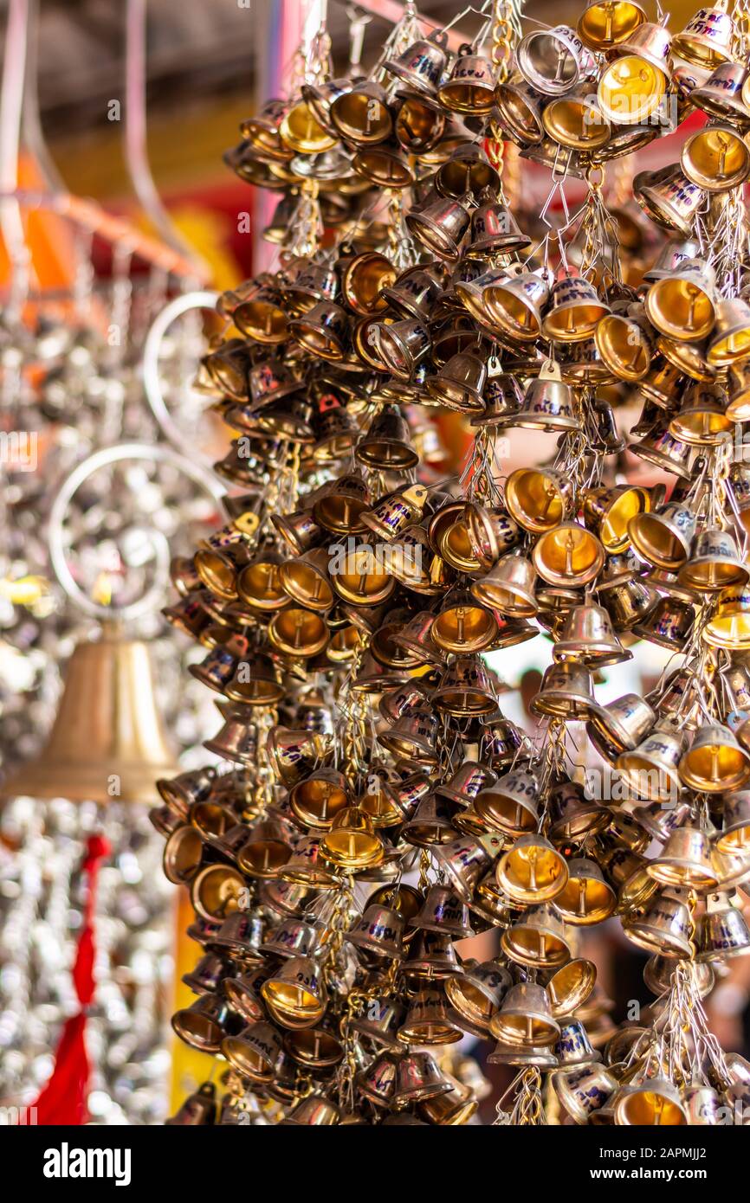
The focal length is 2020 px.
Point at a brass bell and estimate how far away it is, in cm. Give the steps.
Position in the image: (636, 76)
Edges: (617, 124), (656, 25)
Apparent size = √((656 − 617)² + (124 − 25)²) = 106 px
Real size ≈ 4.9 cm
Depth = focal length × real size ÷ apparent size = 2020 × 4.9 ÷ 106 = 93.4 cm
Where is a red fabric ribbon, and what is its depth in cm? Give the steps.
Position in the image: (73, 1037)
Edges: (61, 1122), (99, 835)
Apparent size = √((99 − 61)² + (1122 − 835)²) = 290 px
Real size ≈ 18.4 cm
Depth = focal length × real size ÷ apparent size = 2020 × 18.4 ÷ 290 = 128.2 cm
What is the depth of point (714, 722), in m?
0.912
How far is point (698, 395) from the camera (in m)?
0.923
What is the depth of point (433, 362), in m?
0.997
